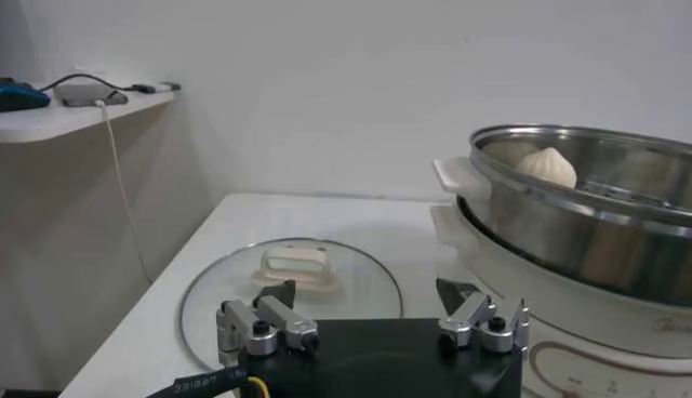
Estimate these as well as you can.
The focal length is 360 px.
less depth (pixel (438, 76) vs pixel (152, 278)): Pixel (438, 76).
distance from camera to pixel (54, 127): 16.6 inches.
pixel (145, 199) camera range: 31.8 inches.
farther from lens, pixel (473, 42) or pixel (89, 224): Pixel (89, 224).
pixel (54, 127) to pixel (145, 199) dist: 16.1 inches.
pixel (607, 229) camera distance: 10.1 inches.
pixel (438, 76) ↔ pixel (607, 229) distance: 19.4 inches.
